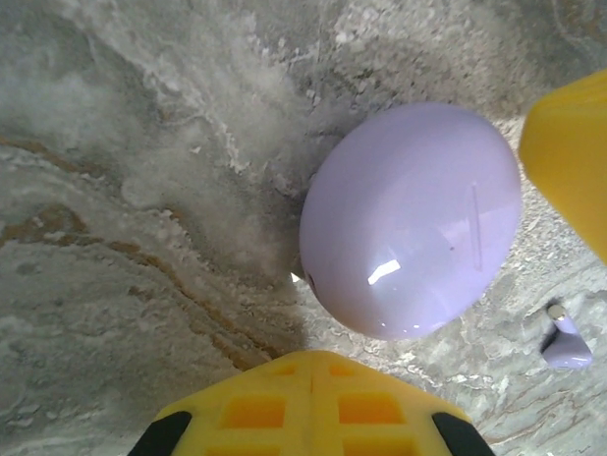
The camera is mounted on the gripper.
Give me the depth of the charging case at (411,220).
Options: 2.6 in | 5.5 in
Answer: 2.6 in
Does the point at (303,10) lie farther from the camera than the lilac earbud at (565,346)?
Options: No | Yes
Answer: No
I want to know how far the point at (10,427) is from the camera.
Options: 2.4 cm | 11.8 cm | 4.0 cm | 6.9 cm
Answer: 6.9 cm
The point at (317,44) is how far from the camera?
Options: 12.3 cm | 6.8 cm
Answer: 6.8 cm
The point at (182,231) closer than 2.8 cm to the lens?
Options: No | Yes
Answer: No
